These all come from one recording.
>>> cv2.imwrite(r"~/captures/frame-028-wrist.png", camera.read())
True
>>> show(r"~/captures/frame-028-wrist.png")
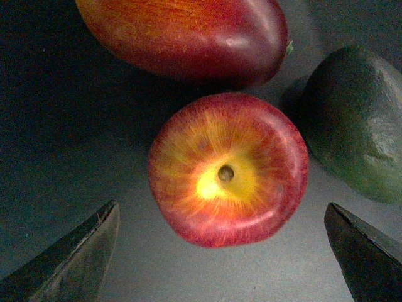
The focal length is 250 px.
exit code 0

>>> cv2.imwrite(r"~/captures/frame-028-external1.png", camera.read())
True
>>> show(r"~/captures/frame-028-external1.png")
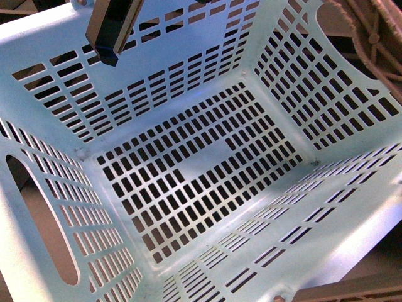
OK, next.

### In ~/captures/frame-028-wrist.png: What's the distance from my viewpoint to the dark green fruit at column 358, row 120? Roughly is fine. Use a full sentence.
Looking through the camera, the dark green fruit at column 358, row 120 is about 0.12 m away.

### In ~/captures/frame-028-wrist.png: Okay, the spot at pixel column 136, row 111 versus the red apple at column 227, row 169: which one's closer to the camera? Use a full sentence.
Comparing the spot at pixel column 136, row 111 with the red apple at column 227, row 169, the nearer to the camera is the red apple at column 227, row 169.

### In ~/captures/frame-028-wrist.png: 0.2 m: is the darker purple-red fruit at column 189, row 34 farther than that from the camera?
no

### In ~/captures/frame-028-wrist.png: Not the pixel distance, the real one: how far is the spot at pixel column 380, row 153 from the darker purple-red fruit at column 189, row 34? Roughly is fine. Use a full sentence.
The segment joining the spot at pixel column 380, row 153 and the darker purple-red fruit at column 189, row 34 has a length of 0.10 m.

